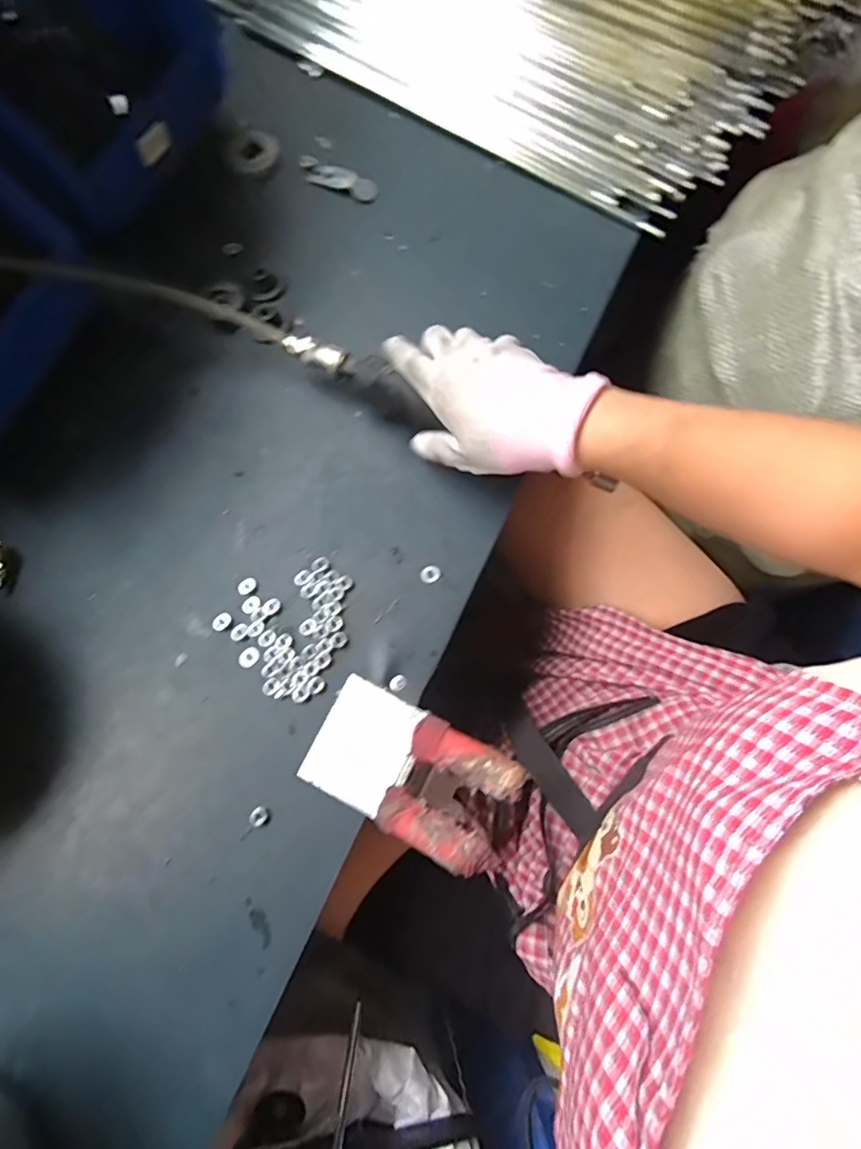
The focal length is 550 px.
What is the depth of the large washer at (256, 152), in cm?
50.0
